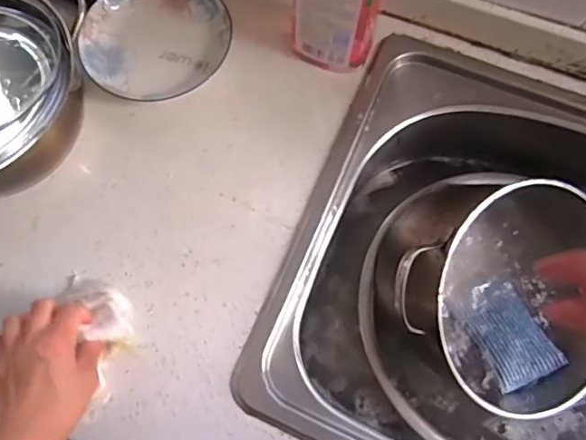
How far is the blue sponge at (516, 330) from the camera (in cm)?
61.7
